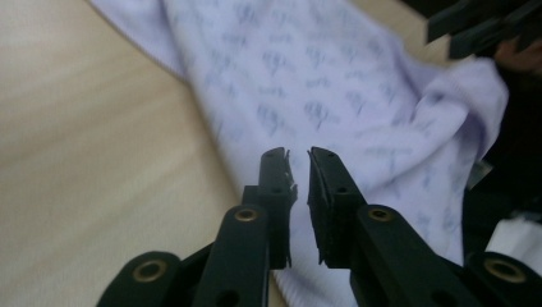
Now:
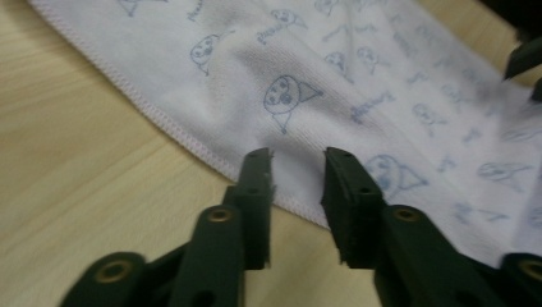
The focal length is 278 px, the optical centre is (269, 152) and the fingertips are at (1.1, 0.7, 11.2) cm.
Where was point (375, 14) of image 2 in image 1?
[306, 10]
